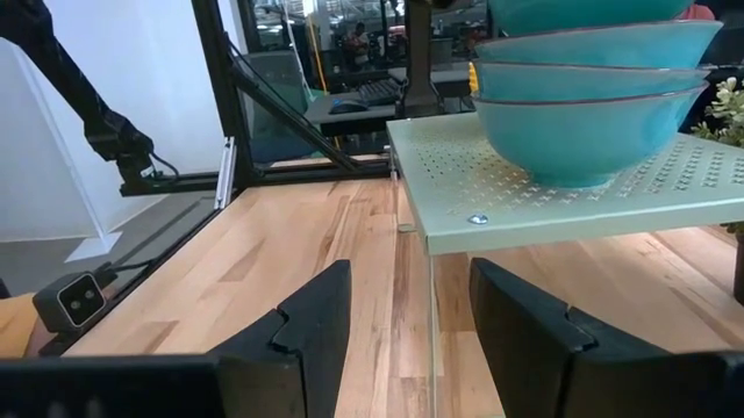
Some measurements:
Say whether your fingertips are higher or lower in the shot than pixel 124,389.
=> Higher
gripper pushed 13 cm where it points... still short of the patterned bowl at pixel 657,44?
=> No
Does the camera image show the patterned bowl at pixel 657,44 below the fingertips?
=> No
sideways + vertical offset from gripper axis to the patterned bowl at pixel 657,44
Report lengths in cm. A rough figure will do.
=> right by 11 and up by 7
